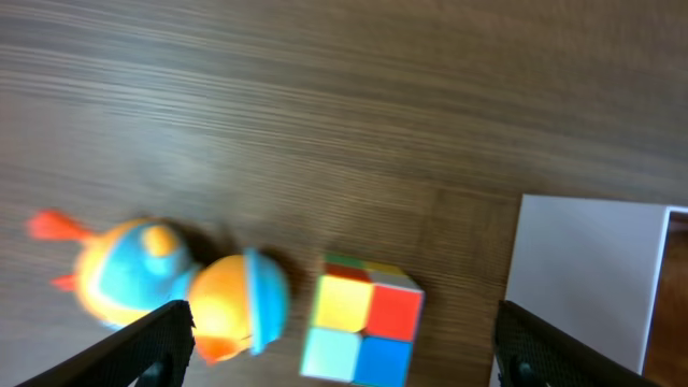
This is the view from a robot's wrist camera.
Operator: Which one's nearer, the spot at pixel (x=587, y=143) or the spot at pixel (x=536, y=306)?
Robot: The spot at pixel (x=536, y=306).
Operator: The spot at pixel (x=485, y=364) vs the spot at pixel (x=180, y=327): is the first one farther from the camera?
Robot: Yes.
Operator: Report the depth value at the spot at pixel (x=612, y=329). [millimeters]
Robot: Around 139 mm.
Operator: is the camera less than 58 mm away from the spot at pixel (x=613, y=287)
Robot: No.
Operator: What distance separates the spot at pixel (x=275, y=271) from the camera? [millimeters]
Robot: Around 181 mm.
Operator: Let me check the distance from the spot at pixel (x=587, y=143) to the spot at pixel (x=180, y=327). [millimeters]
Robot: Around 248 mm.
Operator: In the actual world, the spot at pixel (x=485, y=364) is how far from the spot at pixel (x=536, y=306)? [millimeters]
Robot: Around 61 mm.
